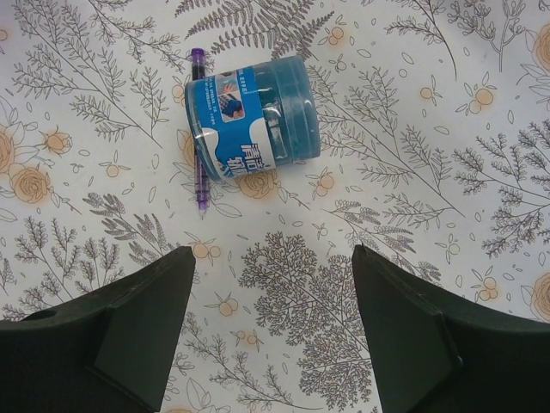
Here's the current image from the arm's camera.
Is the purple-inked pen at (198,53) on the left or right of the gripper as seen in the photo?
A) right B) left
B

Would the gripper have to move left or right to meet the blue jar at (253,114)?
A) right B) left
B

I need the approach-axis distance from the fingertips to the blue jar at (253,114).
A) 12 centimetres B) 8 centimetres
B

